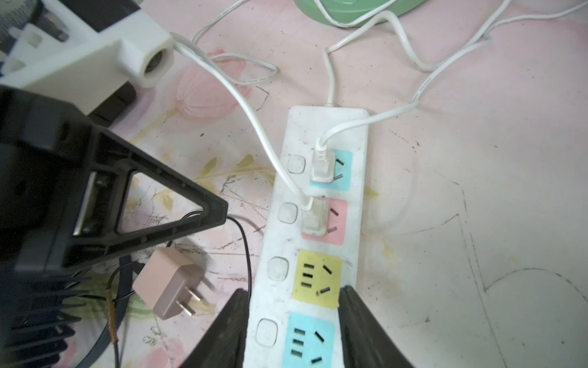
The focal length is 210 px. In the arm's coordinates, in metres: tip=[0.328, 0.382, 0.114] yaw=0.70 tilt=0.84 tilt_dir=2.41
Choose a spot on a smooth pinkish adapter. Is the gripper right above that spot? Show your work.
Smooth pinkish adapter: at (165, 286)
Spot straight below the gripper: (305, 286)
Error right in the image: about -0.124 m
Error up in the image: about -0.003 m
Image right, in the arm's axes = (cos(yaw), sin(yaw)) = (cos(0.70), sin(0.70)) = (0.765, 0.644)
Image up, in the arm's axes = (-sin(yaw), cos(yaw)) = (-0.644, 0.765)
Move = error right * image right + error up * image up = -0.124 * (0.765, 0.644) + (-0.003) * (-0.644, 0.765) = (-0.093, -0.082) m
New position = tip + move = (0.328, 0.382) + (-0.093, -0.082) = (0.235, 0.300) m
Length of the move = sqrt((-0.093)^2 + (-0.082)^2) = 0.124 m
Lined up (within 0.02 m)? 0.124 >= 0.02, so no
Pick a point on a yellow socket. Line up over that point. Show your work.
Yellow socket: at (317, 278)
Spot straight below the gripper: (305, 286)
Error right in the image: about 0.009 m
Error up in the image: about 0.006 m
Image right, in the arm's axes = (cos(yaw), sin(yaw)) = (cos(0.70), sin(0.70)) = (0.765, 0.644)
Image up, in the arm's axes = (-sin(yaw), cos(yaw)) = (-0.644, 0.765)
Move = error right * image right + error up * image up = 0.009 * (0.765, 0.644) + 0.006 * (-0.644, 0.765) = (0.003, 0.010) m
New position = tip + move = (0.328, 0.382) + (0.003, 0.010) = (0.331, 0.392) m
Length of the move = sqrt(0.003^2 + 0.010^2) = 0.010 m
Lined up to begin with (within 0.02 m)? 0.010 < 0.02, so yes
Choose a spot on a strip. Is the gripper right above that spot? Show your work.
Strip: at (301, 127)
Spot straight below the gripper: (305, 286)
Error right in the image: about -0.001 m
Error up in the image: about 0.132 m
Image right, in the arm's axes = (cos(yaw), sin(yaw)) = (cos(0.70), sin(0.70)) = (0.765, 0.644)
Image up, in the arm's axes = (-sin(yaw), cos(yaw)) = (-0.644, 0.765)
Move = error right * image right + error up * image up = -0.001 * (0.765, 0.644) + 0.132 * (-0.644, 0.765) = (-0.086, 0.100) m
New position = tip + move = (0.328, 0.382) + (-0.086, 0.100) = (0.242, 0.482) m
Length of the move = sqrt((-0.086)^2 + 0.100^2) = 0.132 m
Lined up (within 0.02 m)? 0.132 >= 0.02, so no
